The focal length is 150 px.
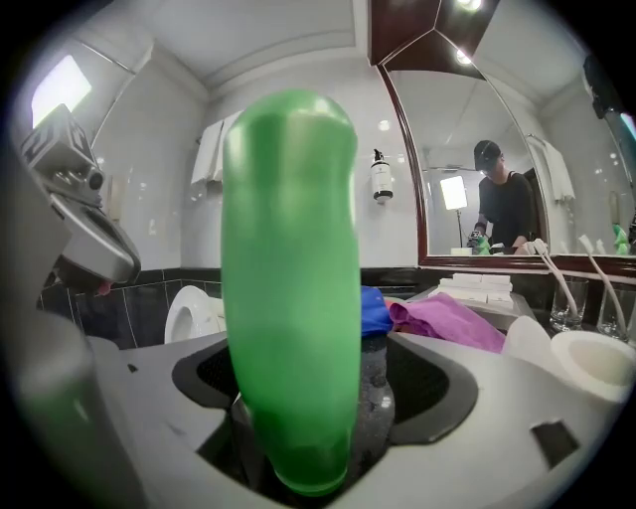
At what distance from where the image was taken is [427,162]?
40.2 centimetres

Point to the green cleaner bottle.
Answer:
(288, 278)

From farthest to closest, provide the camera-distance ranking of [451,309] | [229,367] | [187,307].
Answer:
[187,307] → [451,309] → [229,367]

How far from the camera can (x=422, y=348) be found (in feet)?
0.217

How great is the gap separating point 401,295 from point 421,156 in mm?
494

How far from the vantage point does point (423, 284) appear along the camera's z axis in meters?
0.436

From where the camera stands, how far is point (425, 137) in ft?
1.288

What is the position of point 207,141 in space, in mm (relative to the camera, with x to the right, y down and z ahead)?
(-557, -574, 525)

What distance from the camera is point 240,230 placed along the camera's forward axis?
5.6 centimetres

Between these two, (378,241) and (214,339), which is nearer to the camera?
(214,339)

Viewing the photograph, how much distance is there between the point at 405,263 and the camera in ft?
1.507

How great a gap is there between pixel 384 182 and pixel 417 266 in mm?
296

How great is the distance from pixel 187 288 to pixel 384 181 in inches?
28.67

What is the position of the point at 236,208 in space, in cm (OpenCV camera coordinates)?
(-3.5, -2.1, 5.7)

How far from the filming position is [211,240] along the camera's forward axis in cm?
62.0

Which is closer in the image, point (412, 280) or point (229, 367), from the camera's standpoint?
point (229, 367)

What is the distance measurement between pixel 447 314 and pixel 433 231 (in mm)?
352

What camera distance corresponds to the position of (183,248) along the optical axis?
674 millimetres
